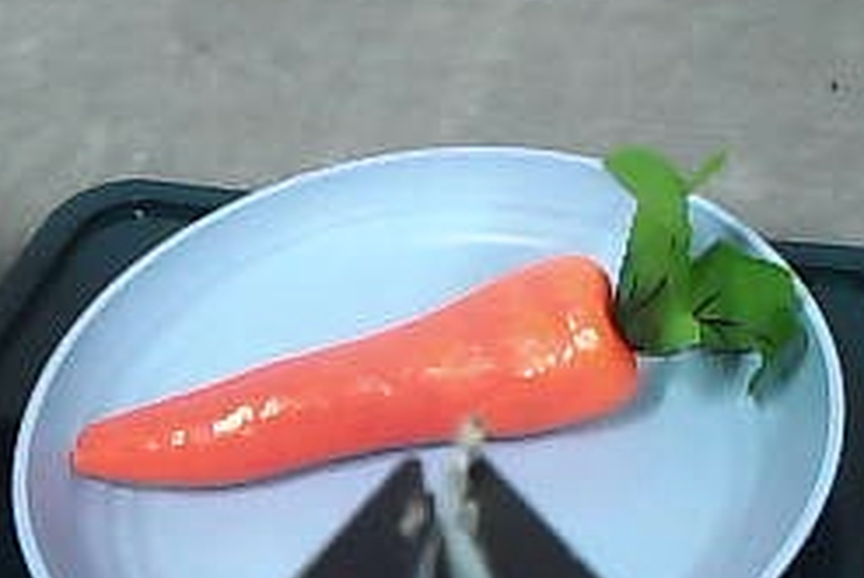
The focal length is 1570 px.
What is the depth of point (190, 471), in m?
0.380
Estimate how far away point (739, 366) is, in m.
0.403
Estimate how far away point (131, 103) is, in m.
0.548
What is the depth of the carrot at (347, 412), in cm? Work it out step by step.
Actual size ≈ 12.2 cm
Edge pixels: (137, 483), (615, 324)
Size in the image = √((615 - 137)² + (483 - 324)²) = 504 px
Distance = focal length × actual size / size in the image = 1570 × 12.2 / 504 = 38.0 cm
